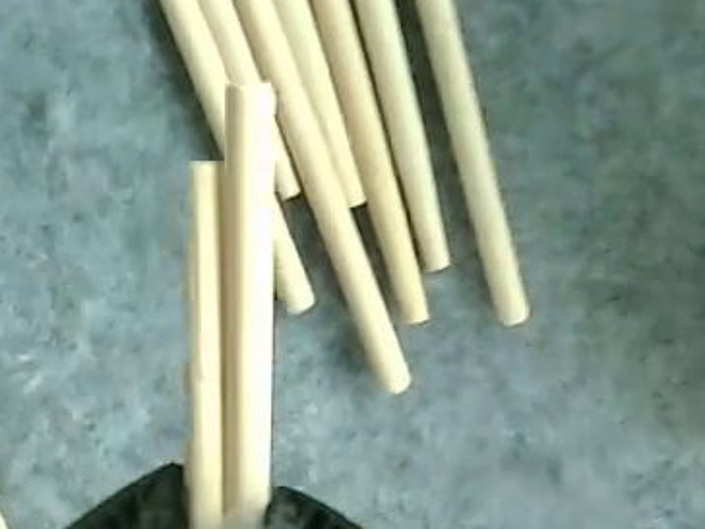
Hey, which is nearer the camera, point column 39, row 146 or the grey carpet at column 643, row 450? point column 39, row 146
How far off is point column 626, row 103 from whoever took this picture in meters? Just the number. 0.165
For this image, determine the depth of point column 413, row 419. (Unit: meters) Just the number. 0.165
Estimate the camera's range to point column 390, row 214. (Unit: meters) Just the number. 0.155
